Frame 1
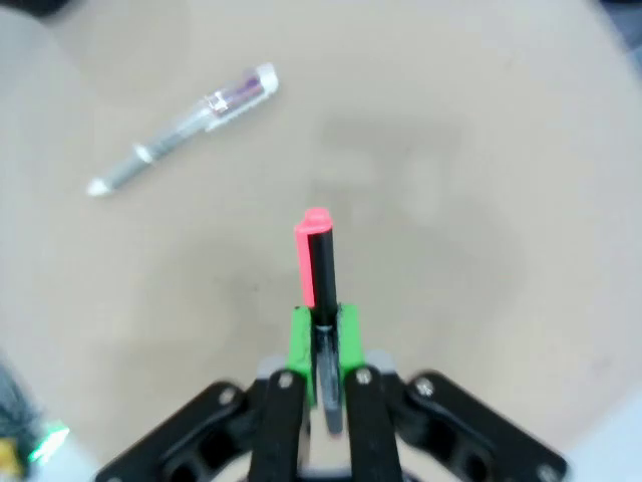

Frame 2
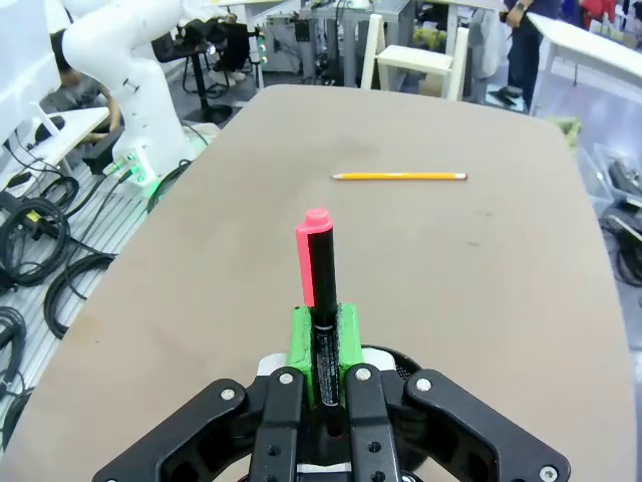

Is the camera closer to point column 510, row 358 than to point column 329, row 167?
yes
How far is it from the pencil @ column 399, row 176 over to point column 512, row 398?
Best guess: 12.0in.
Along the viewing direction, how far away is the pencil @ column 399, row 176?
Roughly 18.3in.
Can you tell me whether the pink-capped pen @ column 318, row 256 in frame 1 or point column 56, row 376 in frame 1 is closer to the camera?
I'd say the pink-capped pen @ column 318, row 256 in frame 1.
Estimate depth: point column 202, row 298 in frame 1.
I'd estimate 9.1in.
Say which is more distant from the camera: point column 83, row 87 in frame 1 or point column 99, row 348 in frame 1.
Point column 99, row 348 in frame 1, I'd say.
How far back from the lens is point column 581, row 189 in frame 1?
7.7in or so.
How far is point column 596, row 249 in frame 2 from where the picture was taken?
Somewhere near 14.3in.
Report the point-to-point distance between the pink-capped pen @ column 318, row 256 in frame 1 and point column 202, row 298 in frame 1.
Roughly 5.2in in a straight line.
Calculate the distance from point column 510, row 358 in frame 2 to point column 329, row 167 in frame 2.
Best guess: 13.2in.
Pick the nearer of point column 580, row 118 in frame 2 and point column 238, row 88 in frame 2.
The nearer one is point column 580, row 118 in frame 2.
